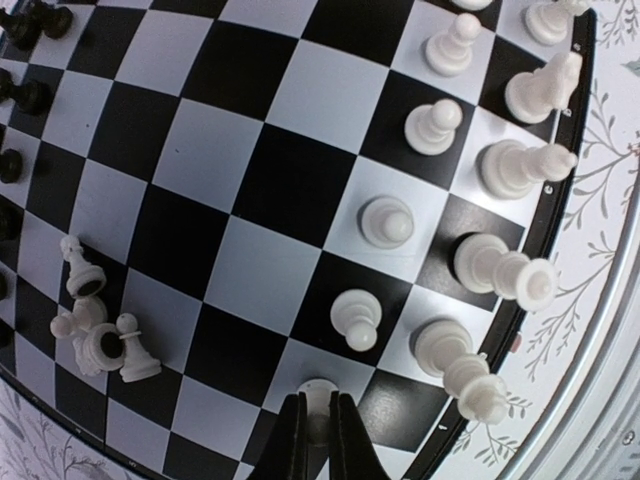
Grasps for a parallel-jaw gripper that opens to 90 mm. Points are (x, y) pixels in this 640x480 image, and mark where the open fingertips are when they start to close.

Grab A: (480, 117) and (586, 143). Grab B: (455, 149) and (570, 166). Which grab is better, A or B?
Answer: B

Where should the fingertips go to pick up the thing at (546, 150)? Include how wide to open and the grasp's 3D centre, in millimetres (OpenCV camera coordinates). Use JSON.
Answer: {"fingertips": [[492, 138], [540, 202]], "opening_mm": 26, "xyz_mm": [62, -20, 92]}

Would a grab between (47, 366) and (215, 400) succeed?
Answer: No

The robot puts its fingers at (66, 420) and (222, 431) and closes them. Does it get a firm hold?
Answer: No

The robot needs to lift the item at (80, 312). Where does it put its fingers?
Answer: [[35, 316], [202, 327]]

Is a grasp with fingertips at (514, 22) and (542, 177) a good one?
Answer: No

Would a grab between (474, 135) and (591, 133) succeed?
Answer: No

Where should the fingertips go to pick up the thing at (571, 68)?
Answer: [[477, 88], [580, 98]]

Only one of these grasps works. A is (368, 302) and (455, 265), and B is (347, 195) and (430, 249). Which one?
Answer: B

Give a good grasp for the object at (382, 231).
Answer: [[347, 209], [428, 239]]

